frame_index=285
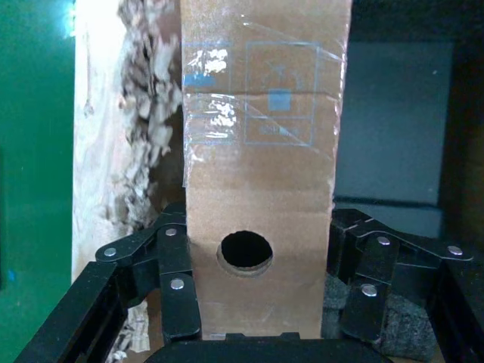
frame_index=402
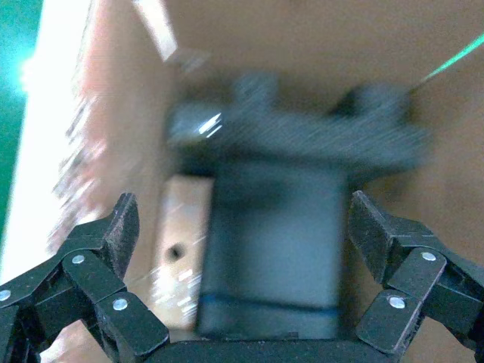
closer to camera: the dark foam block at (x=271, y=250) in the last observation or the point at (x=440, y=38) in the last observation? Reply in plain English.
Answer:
Between the dark foam block at (x=271, y=250) in the last observation and the point at (x=440, y=38) in the last observation, the one closer to the camera is the point at (x=440, y=38) in the last observation.
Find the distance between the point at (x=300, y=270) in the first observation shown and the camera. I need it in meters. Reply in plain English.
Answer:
The depth at the point at (x=300, y=270) in the first observation shown is 0.124 m.
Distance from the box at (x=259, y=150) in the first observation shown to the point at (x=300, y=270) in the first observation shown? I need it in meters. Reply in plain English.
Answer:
As the crow flies, the point at (x=300, y=270) in the first observation shown to the box at (x=259, y=150) in the first observation shown is 0.048 m.
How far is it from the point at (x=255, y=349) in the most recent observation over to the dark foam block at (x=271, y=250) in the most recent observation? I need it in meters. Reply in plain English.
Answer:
The point at (x=255, y=349) in the most recent observation and the dark foam block at (x=271, y=250) in the most recent observation are 0.341 m apart.
